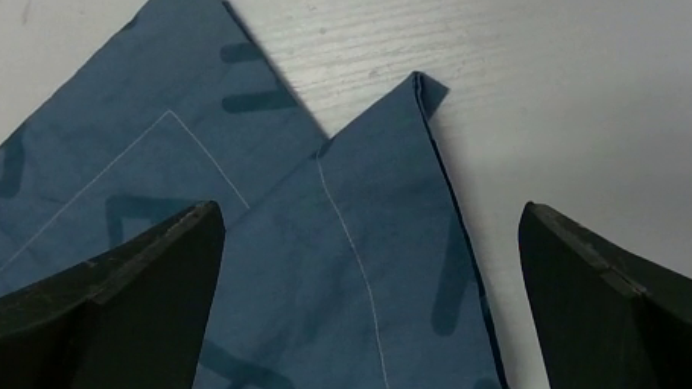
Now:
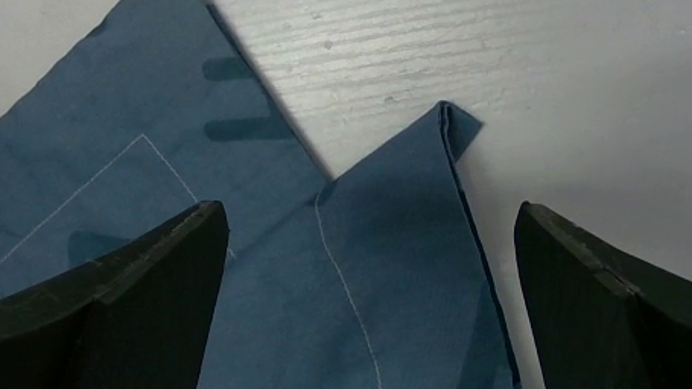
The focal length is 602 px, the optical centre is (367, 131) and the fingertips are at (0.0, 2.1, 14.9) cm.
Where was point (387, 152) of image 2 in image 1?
[372, 114]
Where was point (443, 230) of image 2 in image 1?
[419, 172]
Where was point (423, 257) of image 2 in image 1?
[404, 195]
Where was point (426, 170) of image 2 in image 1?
[405, 127]
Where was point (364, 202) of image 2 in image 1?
[355, 154]
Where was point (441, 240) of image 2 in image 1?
[418, 181]
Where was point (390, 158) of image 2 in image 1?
[375, 118]
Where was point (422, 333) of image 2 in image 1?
[405, 259]
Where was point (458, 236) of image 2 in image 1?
[432, 176]
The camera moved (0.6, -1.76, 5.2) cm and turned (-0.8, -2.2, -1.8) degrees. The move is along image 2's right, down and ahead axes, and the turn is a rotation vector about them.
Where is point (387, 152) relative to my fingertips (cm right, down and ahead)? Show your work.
Match in image 1: (372, 114)
Lens distortion: small
Corrected for the turn = (372, 114) rotated by (0.8, 2.2, 1.8) degrees = (396, 106)
Parallax in y = 106 - 152 = -46 px
Pixels from centre = 106 - 131 = -25 px
Depth = (focal length * move down - pixels from centre * move ahead) / parallax = (602 * (-1.76) - (-25) * 5.2) / (-46) = (-1059.52 - (-130)) / (-46) = -929.52 / (-46) = 20.2 cm
Right of the camera = (x - centre x) * depth / focal length = (387 - 367) * 20.2 / 602 = 0.7 cm
Down from the camera = (y - centre y) * depth / focal length = (152 - 131) * 20.2 / 602 = 0.7 cm
Offset = (right, down, depth) - fingertips = (0.7, 0.7, 20.2) - (0.0, 2.1, 14.9) = (0.7, -1.4, 5.3) cm
Between the fingers? no
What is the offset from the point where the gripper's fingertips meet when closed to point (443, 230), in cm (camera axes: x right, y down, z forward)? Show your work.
Match in image 1: (419, 172)
Lens distortion: small
Corrected for the turn = (419, 172) rotated by (0.8, 2.2, 1.8) degrees = (441, 166)
Parallax in y = 166 - 230 = -64 px
Pixels from centre = 166 - 131 = 35 px
Depth = (focal length * move down - pixels from centre * move ahead) / parallax = (602 * (-1.76) - 35 * 5.2) / (-64) = (-1059.52 - 182) / (-64) = -1241.52 / (-64) = 19.4 cm
Right of the camera = (x - centre x) * depth / focal length = (443 - 367) * 19.4 / 602 = 2.4 cm
Down from the camera = (y - centre y) * depth / focal length = (230 - 131) * 19.4 / 602 = 3.2 cm
Offset = (right, down, depth) - fingertips = (2.4, 3.2, 19.4) - (0.0, 2.1, 14.9) = (2.4, 1.1, 4.5) cm
Between the fingers? no
